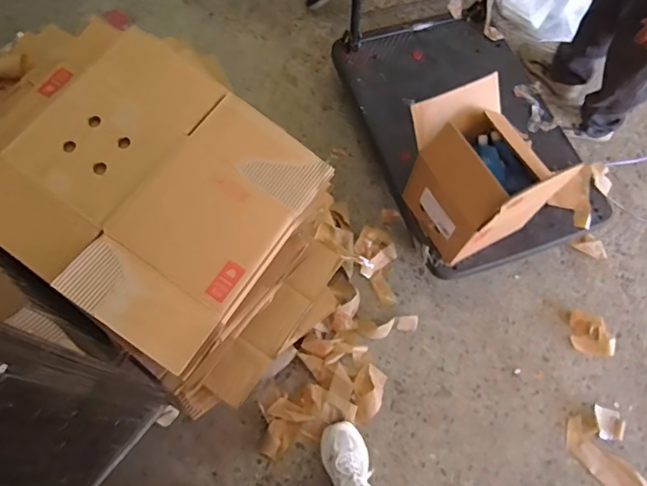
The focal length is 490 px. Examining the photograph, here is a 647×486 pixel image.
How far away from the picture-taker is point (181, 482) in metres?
1.27

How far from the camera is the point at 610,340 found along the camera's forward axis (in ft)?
4.54

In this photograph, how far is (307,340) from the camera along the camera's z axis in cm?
134.3

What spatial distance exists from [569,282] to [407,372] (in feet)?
1.87

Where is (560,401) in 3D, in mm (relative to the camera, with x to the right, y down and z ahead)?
(650, 427, 1350)

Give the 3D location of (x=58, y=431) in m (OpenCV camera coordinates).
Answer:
(-0.361, 0.253, 0.707)

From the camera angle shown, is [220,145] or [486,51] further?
[486,51]

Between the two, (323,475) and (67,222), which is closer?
(67,222)

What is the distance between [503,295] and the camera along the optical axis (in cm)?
145.5

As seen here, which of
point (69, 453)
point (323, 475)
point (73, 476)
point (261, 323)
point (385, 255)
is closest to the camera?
point (69, 453)

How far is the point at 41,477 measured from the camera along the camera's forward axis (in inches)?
30.49

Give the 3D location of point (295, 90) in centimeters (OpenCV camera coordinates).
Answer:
(-9.7, -53.0, 164.8)

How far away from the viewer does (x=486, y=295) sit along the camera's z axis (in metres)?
1.45

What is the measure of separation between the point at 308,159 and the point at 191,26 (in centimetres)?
111.1

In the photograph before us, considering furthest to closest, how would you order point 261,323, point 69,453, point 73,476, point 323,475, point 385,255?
1. point 385,255
2. point 323,475
3. point 261,323
4. point 73,476
5. point 69,453

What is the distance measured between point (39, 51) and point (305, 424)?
1101 mm

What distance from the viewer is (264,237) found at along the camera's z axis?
2.952ft

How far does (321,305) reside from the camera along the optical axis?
111.8cm

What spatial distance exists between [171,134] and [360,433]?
2.805ft

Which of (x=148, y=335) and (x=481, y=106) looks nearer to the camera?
(x=148, y=335)

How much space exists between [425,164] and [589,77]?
89.1cm

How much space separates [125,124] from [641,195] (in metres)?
1.58

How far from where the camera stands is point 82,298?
822mm
